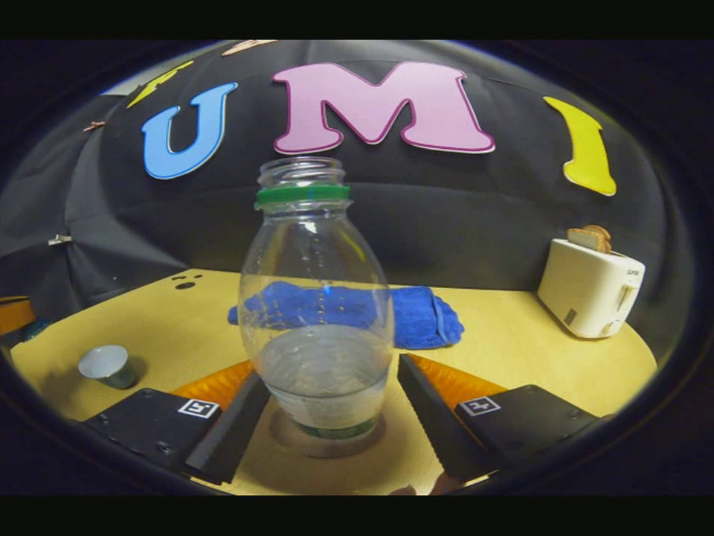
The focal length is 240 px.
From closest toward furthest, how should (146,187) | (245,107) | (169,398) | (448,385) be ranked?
(169,398)
(448,385)
(245,107)
(146,187)

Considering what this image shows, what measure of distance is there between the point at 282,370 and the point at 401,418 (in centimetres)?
15.3

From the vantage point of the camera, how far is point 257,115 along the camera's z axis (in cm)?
32.3

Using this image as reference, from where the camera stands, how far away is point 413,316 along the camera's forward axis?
34.7 cm

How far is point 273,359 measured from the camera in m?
0.091

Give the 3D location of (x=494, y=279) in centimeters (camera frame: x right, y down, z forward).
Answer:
(29.4, 2.6, 44.7)

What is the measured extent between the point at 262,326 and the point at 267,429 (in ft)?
0.525

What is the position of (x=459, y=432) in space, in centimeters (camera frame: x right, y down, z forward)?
(4.1, 7.0, 6.3)

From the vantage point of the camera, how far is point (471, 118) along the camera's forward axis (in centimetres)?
29.2

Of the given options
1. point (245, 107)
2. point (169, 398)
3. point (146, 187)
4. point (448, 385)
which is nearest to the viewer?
point (169, 398)

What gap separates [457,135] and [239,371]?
1.464ft

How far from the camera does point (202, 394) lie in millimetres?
80

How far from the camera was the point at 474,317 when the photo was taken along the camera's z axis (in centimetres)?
35.8

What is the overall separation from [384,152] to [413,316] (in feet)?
0.988

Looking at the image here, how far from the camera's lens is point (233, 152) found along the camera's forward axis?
14.29 inches

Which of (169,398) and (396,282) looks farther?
(396,282)

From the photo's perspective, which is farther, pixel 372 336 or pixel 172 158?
pixel 172 158

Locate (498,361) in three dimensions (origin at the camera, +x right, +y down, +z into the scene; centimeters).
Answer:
(18.3, 13.1, 24.1)

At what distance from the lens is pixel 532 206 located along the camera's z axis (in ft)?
1.134

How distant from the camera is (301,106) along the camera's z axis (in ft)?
1.034

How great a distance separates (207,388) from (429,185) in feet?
1.359

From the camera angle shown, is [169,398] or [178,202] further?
[178,202]

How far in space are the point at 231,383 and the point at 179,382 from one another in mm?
193
